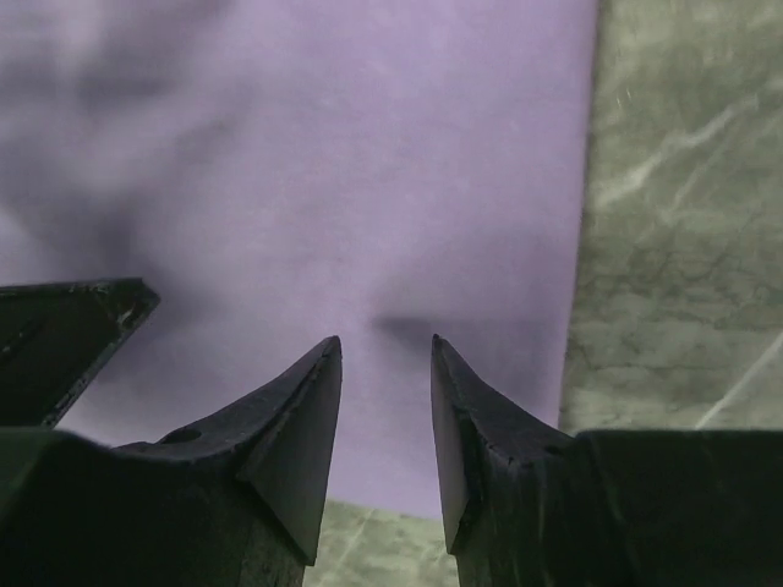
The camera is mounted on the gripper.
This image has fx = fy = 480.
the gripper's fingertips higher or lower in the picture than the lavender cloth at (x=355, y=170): Lower.
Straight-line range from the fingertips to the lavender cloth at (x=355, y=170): 6.0 centimetres.
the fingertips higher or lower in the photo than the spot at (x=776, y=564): Higher.
